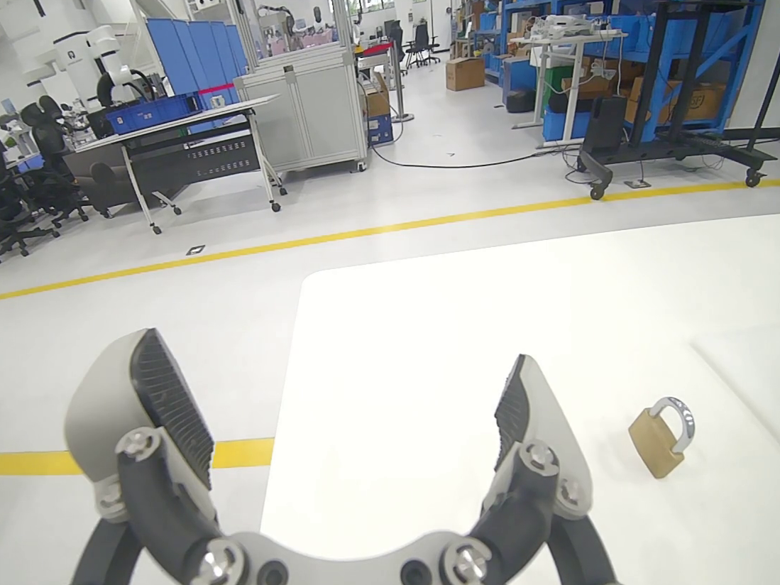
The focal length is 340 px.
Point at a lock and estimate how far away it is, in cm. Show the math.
Location: (662, 439)
Opposite edges: (647, 407), (682, 460)
Apparent size = sqrt((682 - 647)^2 + (460 - 407)^2) = 64 px
Physical size ≈ 4.2 cm
Distance from the camera = focal length * physical size / apparent size = 340 * 4.2 / 64 = 22.3 cm
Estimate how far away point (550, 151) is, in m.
2.60
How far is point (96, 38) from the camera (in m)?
2.74
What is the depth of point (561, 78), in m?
2.65
